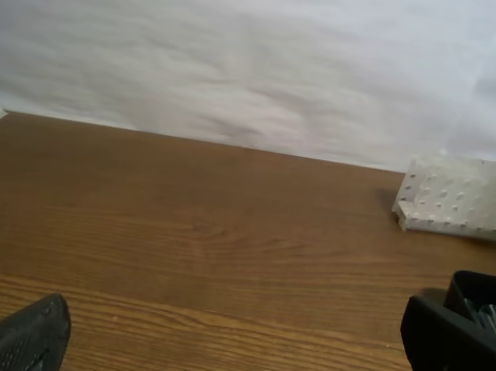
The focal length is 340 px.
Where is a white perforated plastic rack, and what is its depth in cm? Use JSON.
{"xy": [474, 198], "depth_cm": 42.8}
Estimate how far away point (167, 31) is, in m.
0.56
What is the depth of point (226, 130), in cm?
62.6
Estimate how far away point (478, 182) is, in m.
0.42
